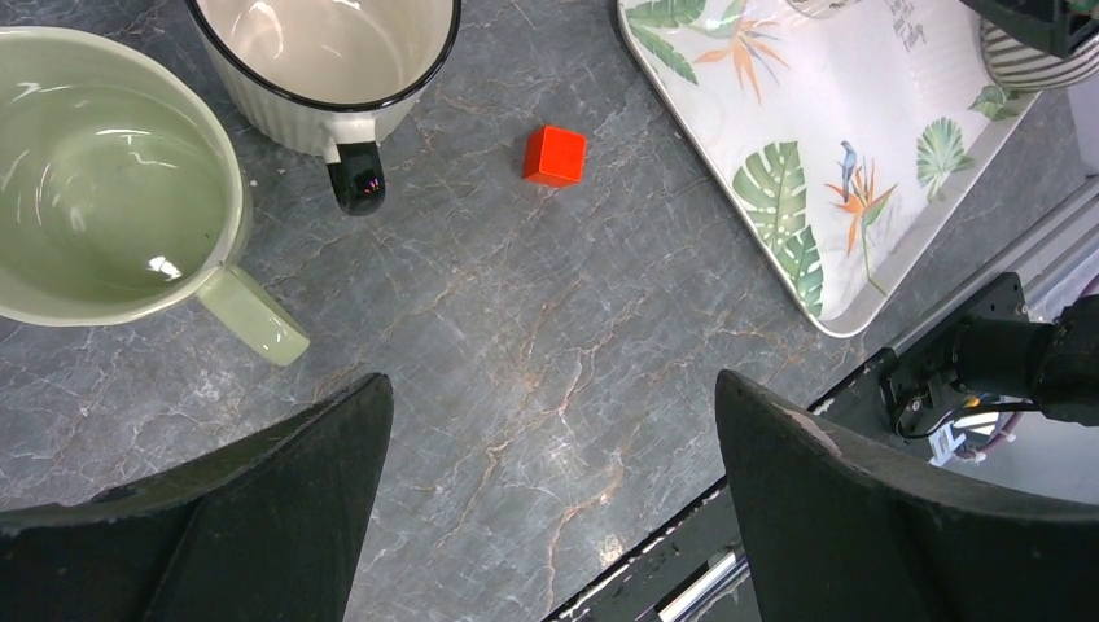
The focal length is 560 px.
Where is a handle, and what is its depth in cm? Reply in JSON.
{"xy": [235, 297], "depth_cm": 19.3}
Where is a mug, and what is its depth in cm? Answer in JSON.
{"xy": [123, 193], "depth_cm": 23.7}
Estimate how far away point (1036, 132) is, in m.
0.530
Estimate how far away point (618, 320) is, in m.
0.347
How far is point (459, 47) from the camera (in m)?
0.297
